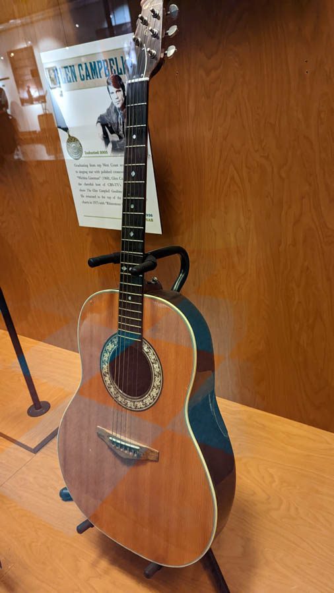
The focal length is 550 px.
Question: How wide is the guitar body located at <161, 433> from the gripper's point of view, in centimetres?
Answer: 32.4

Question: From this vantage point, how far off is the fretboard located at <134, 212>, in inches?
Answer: 42.3

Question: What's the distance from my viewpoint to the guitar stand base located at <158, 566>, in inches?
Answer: 43.8

